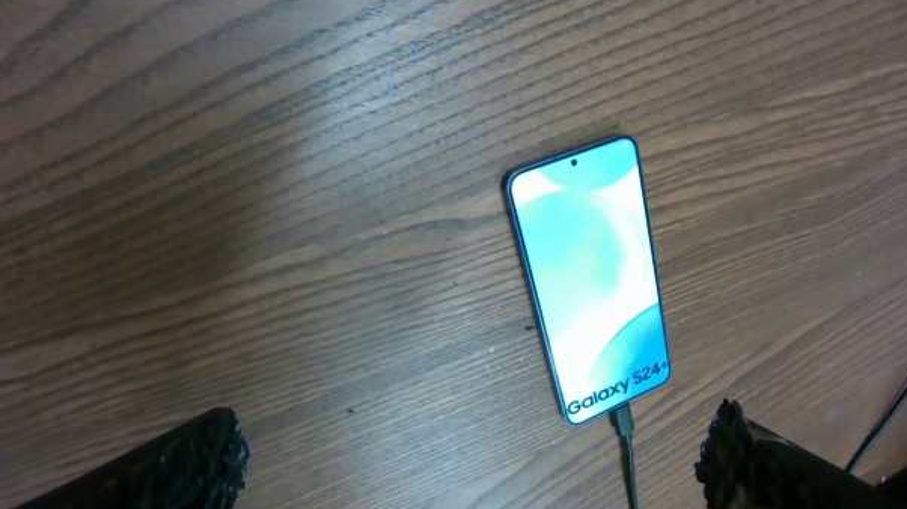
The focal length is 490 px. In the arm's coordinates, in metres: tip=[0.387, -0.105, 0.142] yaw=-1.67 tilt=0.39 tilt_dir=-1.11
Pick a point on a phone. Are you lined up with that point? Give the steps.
Phone: at (574, 193)
Spot straight below the gripper: (376, 259)
Gap right in the image ≈ 0.100 m
Gap up in the image ≈ 0.030 m
Image right, in the arm's axes = (cos(yaw), sin(yaw)) = (cos(-1.67), sin(-1.67)) = (-0.099, -0.995)
Image up, in the arm's axes = (-sin(yaw), cos(yaw)) = (0.995, -0.099)
Move = gap right × image right + gap up × image up = 0.100 × (-0.099, -0.995) + 0.030 × (0.995, -0.099) = (0.020, -0.102) m
Target = tip + move = (0.387, -0.105) + (0.020, -0.102) = (0.407, -0.207) m
Distance to move = √(0.020² + (-0.102)²) = 0.104 m
Lined up (within 0.02 m)? 0.104 ≥ 0.02, so no
